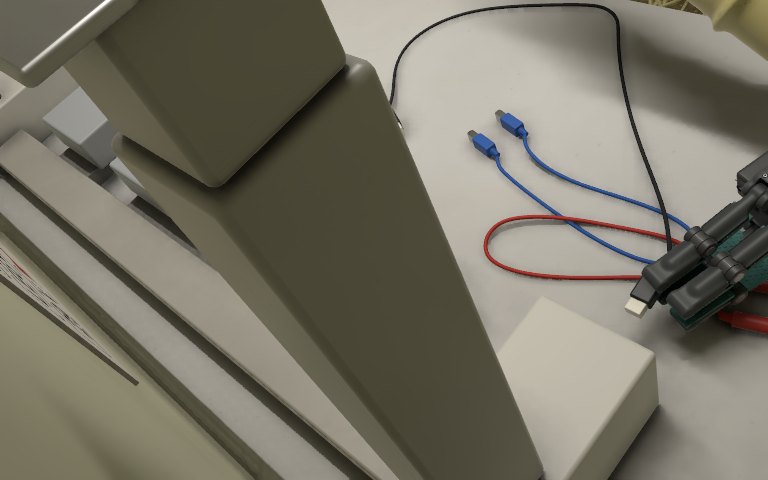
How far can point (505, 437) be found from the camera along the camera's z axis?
0.41 m

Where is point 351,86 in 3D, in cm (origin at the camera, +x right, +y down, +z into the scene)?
(-1.0, -4.7, 22.1)

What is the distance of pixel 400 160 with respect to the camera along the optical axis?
25.0cm

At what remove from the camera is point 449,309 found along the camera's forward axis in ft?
1.03

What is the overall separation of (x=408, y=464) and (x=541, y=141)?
1.654 ft

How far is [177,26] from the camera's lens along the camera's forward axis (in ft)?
0.58

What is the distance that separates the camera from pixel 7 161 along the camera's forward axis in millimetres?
1043

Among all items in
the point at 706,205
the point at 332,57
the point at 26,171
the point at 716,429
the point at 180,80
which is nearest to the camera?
the point at 180,80

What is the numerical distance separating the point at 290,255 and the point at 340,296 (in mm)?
34

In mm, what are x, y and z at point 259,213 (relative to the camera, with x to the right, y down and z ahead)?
(-37, -8, 213)

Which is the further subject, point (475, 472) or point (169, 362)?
point (169, 362)

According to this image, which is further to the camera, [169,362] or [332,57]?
[169,362]

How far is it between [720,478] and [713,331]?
0.12 m

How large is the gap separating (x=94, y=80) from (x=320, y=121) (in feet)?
0.21

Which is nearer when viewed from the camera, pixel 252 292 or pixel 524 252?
pixel 252 292

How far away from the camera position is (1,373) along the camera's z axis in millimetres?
231

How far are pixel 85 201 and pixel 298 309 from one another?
2.522 feet

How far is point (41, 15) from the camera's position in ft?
0.53

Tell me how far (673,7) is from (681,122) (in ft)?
4.85

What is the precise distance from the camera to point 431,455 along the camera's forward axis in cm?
35.6

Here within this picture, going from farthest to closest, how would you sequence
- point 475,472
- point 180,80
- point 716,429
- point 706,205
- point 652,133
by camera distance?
point 652,133, point 706,205, point 716,429, point 475,472, point 180,80

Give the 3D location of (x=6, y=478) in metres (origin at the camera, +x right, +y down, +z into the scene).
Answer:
(-0.077, 0.049, 0.148)

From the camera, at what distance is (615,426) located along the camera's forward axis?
512mm
